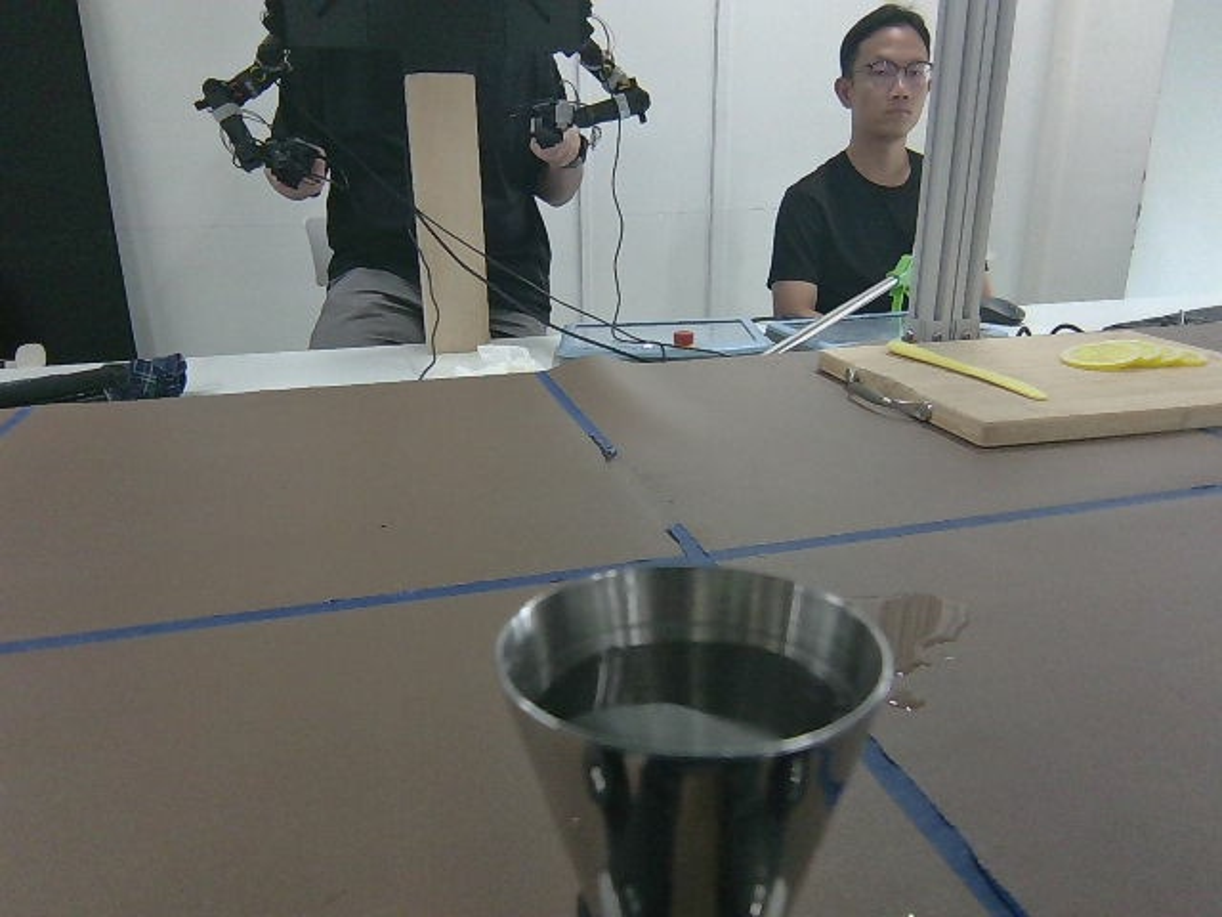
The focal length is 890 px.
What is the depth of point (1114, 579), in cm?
39.6
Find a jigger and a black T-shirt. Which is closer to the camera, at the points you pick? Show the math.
Jigger: at (694, 705), depth ≈ 19.6 cm
Black T-shirt: at (846, 228), depth ≈ 190.5 cm
Depths: 19.6 < 190.5
Closer to the camera: jigger
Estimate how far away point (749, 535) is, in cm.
44.6
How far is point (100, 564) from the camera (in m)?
0.424
